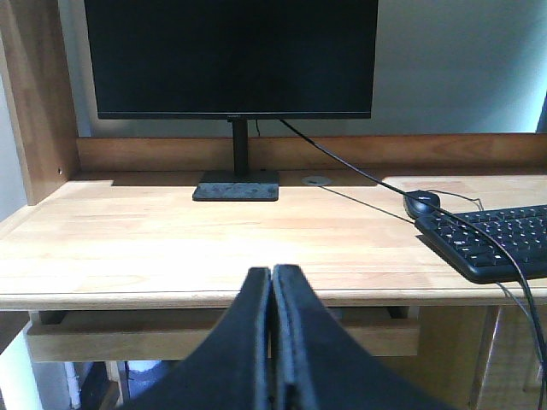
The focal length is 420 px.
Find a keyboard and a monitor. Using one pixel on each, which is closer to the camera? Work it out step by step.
Keyboard: pixel (478, 255), depth: about 57.3 cm
Monitor: pixel (231, 60), depth: about 79.6 cm
Compare the depths: 57.3 < 79.6
Answer: keyboard
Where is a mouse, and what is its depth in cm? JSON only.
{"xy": [422, 202], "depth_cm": 71.0}
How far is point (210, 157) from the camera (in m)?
1.012
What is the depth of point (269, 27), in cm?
77.8
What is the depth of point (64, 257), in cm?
62.7
